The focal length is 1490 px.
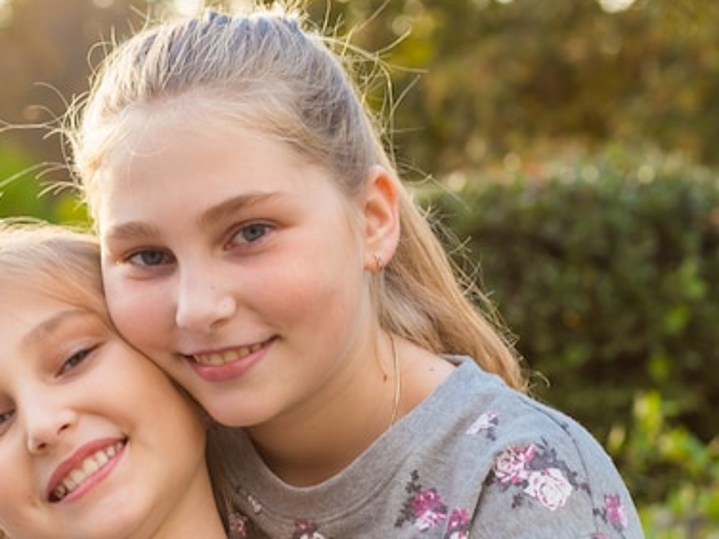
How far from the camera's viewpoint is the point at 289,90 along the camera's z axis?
6.20 feet

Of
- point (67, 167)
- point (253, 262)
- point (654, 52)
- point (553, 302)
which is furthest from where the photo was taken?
point (654, 52)

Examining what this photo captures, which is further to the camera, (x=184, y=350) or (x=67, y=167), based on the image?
(x=67, y=167)

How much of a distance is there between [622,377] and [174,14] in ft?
10.6

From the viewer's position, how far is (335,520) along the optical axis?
75.0 inches

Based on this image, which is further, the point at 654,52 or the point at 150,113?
the point at 654,52

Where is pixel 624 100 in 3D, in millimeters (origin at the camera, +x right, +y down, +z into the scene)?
(2006, -1281, 11374)

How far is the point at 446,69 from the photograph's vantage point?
11082 millimetres

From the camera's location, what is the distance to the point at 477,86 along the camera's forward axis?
1097 centimetres

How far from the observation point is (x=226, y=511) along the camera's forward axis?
2.05 m

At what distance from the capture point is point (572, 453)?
176cm

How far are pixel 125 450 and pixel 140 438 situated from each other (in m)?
0.02

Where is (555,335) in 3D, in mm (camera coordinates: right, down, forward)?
(668, 225, 5087)

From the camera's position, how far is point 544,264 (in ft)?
16.4

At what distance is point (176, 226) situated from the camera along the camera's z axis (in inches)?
69.8

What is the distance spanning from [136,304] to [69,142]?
1.46ft

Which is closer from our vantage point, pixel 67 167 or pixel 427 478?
pixel 427 478

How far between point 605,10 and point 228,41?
950 centimetres

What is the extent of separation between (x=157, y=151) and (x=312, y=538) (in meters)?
0.54

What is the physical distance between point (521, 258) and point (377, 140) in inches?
118

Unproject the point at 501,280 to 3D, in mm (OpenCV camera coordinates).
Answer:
(478, 36, 5018)

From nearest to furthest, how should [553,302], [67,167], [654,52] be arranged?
[67,167] < [553,302] < [654,52]

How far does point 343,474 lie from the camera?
1892mm
